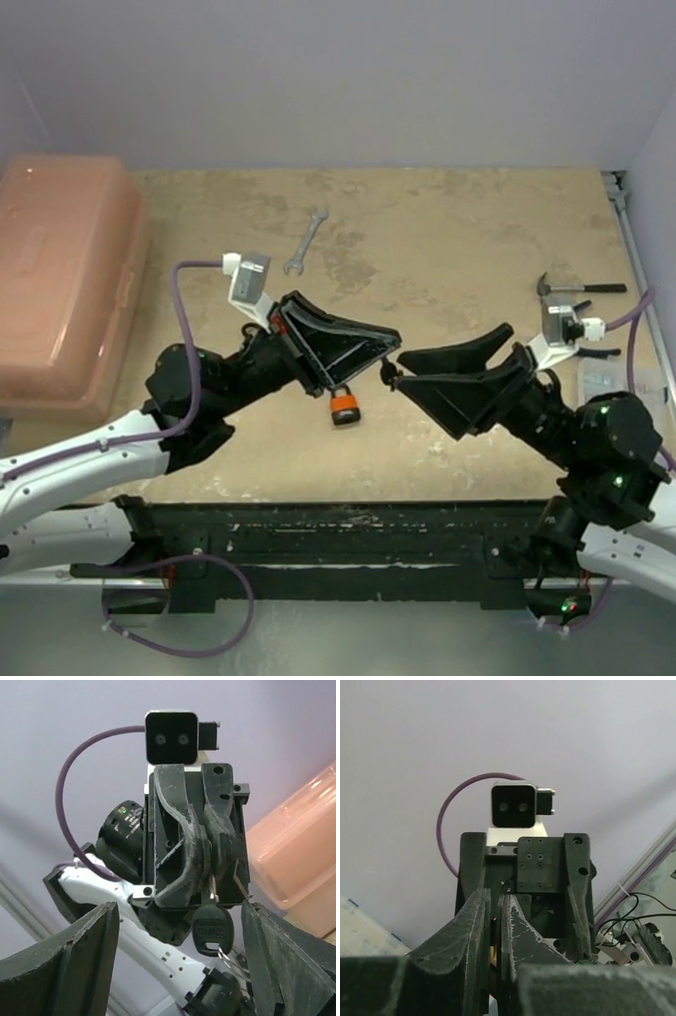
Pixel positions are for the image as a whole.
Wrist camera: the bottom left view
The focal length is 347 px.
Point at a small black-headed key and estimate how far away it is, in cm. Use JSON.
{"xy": [212, 929], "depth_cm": 16.5}
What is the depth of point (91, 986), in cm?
9.4
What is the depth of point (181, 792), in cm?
23.1
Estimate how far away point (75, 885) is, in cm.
49.1
